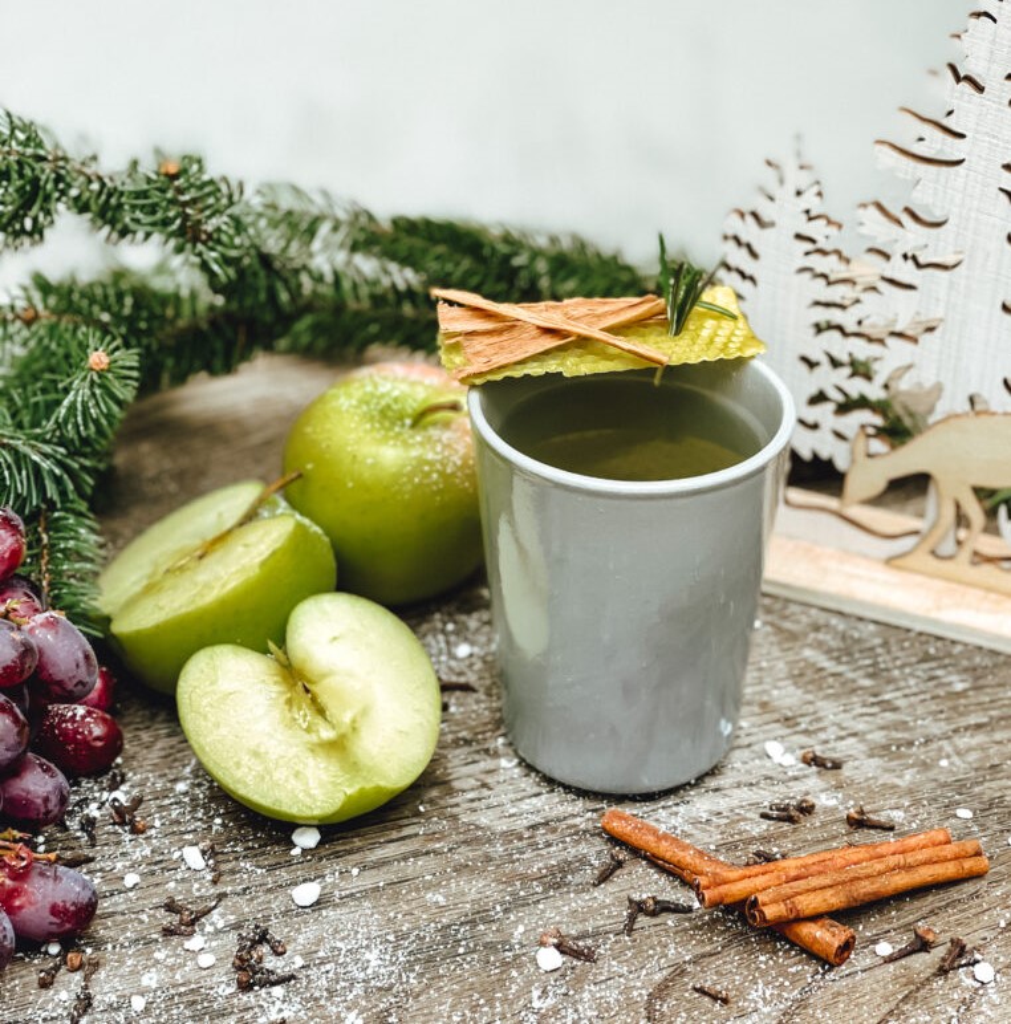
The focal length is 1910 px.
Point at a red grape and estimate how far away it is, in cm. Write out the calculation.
Location: (63, 658)
Endpoints: (43, 612), (80, 698)
Apparent span = √((80 − 43)² + (698 − 612)²) = 94 px
Real span ≈ 2.4 cm
Depth = focal length × real span ÷ apparent span = 1910 × 2.4 ÷ 94 = 48.8 cm
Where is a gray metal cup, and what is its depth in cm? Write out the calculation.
Location: (628, 590)
Endpoints: (596, 789), (672, 368)
Apparent span = √((672 − 596)² + (789 − 368)²) = 428 px
Real span ≈ 11.0 cm
Depth = focal length × real span ÷ apparent span = 1910 × 11.0 ÷ 428 = 49.1 cm
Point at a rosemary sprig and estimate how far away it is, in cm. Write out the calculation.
Location: (685, 289)
Endpoints: (660, 236), (729, 319)
Apparent span = √((729 − 660)² + (319 − 236)²) = 108 px
Real span ≈ 2.8 cm
Depth = focal length × real span ÷ apparent span = 1910 × 2.8 ÷ 108 = 49.5 cm
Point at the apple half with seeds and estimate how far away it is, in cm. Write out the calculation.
Location: (316, 712)
Endpoints: (191, 742), (438, 686)
Apparent span = √((438 − 191)² + (742 − 686)²) = 253 px
Real span ≈ 6.7 cm
Depth = focal length × real span ÷ apparent span = 1910 × 6.7 ÷ 253 = 50.6 cm
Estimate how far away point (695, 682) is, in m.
0.500
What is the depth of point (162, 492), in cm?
64.6
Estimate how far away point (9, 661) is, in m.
0.470
